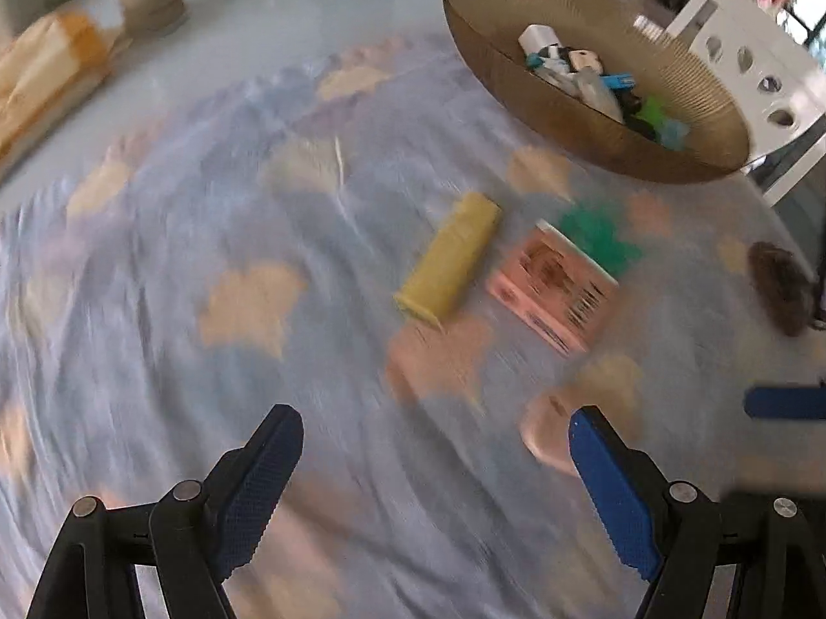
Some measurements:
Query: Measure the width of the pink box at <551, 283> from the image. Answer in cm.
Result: ~5.8 cm
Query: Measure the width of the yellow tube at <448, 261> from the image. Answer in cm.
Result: ~2.7 cm
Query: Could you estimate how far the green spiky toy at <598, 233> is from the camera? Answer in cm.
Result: ~21.3 cm
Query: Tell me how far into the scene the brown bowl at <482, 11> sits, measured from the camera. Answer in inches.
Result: ~10.5 in
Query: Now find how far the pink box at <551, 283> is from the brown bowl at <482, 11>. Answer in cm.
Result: ~24.9 cm
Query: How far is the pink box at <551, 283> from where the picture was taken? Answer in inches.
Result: ~7.3 in
